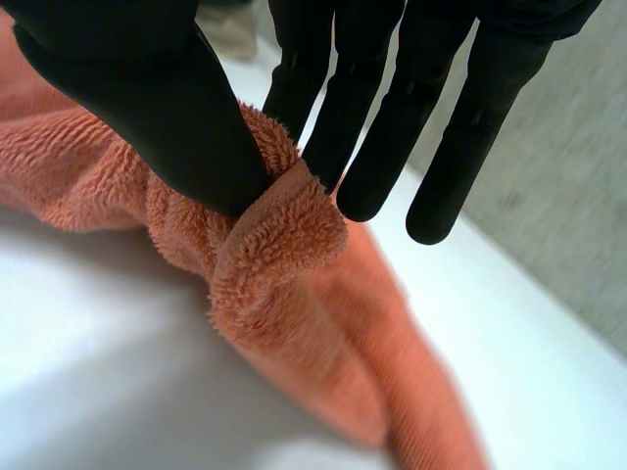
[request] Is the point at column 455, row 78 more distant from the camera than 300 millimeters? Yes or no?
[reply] Yes
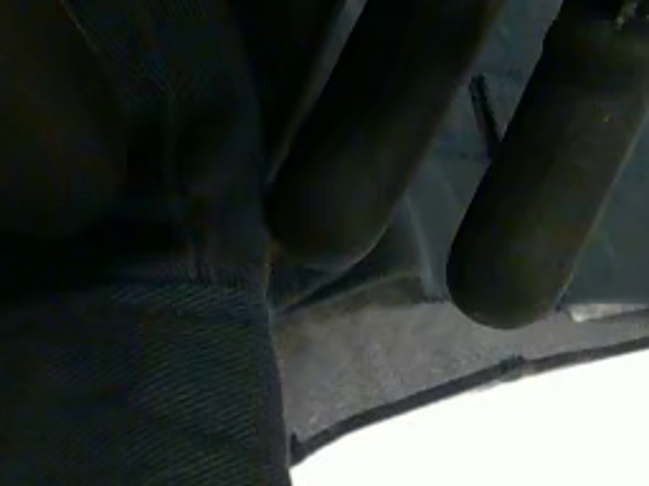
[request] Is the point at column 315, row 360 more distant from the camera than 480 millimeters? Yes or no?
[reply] No
